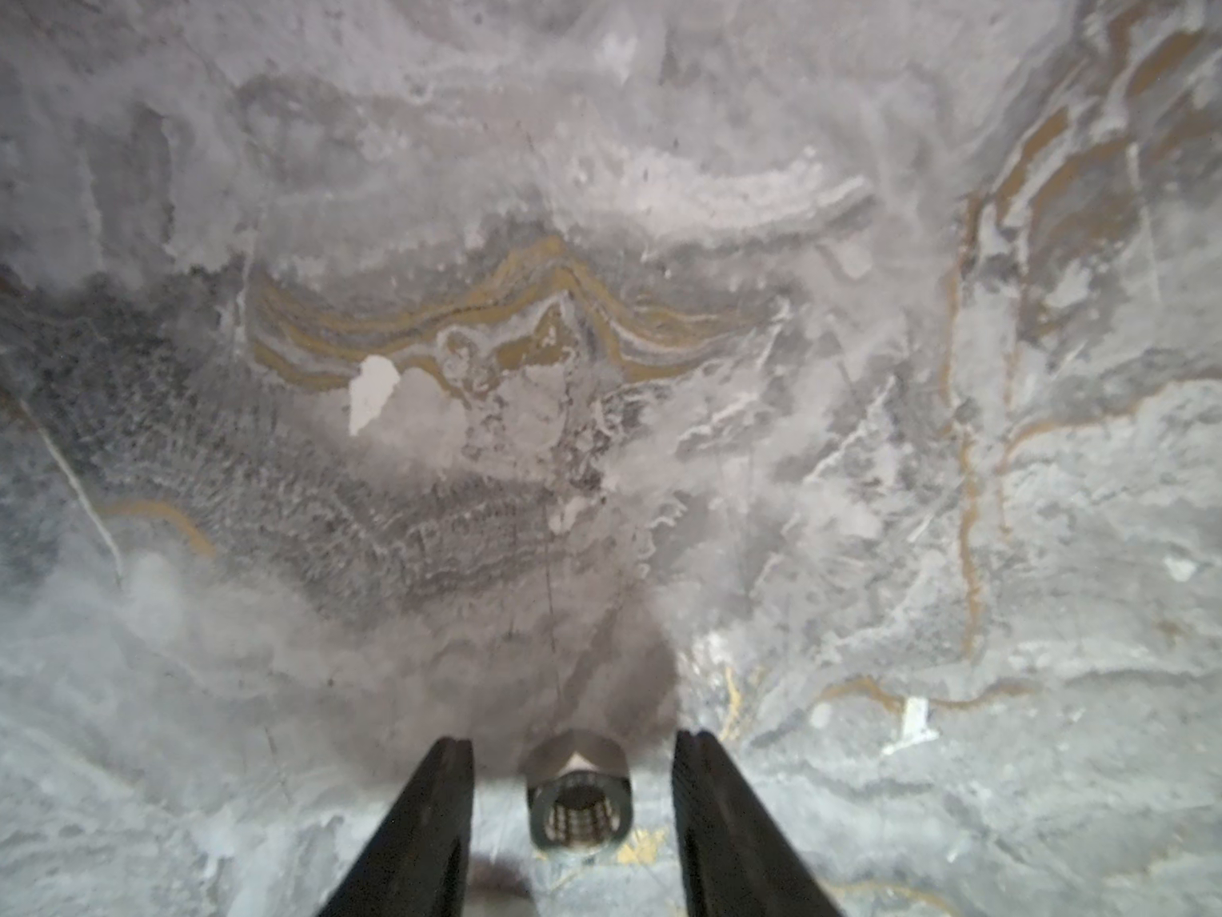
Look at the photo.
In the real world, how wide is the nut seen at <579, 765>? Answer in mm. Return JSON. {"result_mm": 19}
